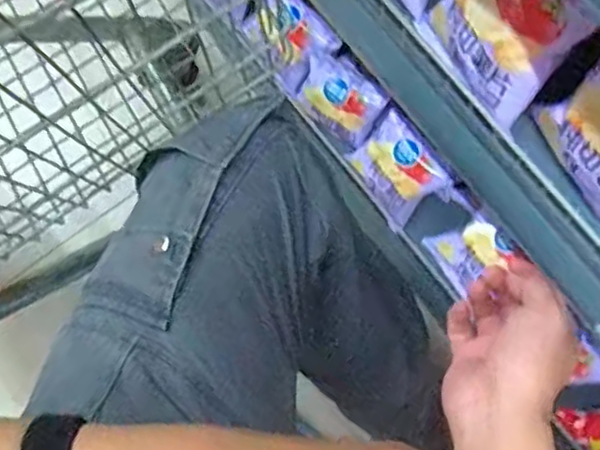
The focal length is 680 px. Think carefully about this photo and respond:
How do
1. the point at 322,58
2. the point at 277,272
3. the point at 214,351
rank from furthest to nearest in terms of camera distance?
the point at 322,58
the point at 277,272
the point at 214,351

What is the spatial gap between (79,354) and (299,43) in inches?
20.52

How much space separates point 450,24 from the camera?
0.539m

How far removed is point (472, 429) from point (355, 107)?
1.668 feet

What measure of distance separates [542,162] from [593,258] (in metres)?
0.088

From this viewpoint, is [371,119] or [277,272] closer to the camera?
[277,272]

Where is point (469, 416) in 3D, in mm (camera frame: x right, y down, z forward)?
(97, 110, 387)

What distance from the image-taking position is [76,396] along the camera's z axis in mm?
438

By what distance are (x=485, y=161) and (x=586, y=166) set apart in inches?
4.39

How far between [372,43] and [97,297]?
1.135 feet

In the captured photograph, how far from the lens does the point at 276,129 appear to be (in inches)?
21.96

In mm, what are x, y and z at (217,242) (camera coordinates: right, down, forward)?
(-60, 13, 501)

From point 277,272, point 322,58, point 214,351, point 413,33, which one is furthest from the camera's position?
point 322,58

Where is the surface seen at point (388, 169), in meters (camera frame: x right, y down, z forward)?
(0.108, -0.068, 0.833)

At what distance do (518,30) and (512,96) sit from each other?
2.48 inches

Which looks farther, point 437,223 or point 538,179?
point 437,223

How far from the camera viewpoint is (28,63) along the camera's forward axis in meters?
0.677

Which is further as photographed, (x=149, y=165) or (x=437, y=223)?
(x=437, y=223)

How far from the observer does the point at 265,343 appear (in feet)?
1.649

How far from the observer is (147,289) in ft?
1.542

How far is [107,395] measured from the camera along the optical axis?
43.6cm

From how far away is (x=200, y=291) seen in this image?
1.586 feet

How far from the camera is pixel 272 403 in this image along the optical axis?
49.9 centimetres
